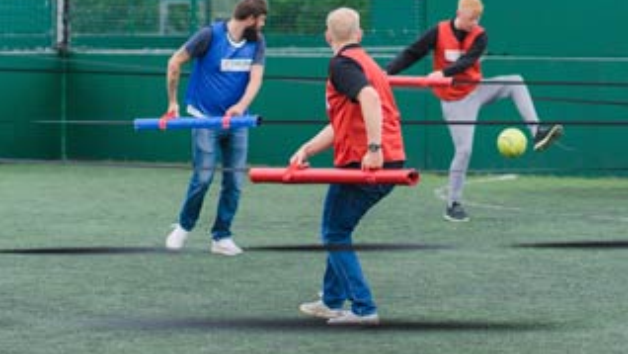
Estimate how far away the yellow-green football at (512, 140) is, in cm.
1671.9
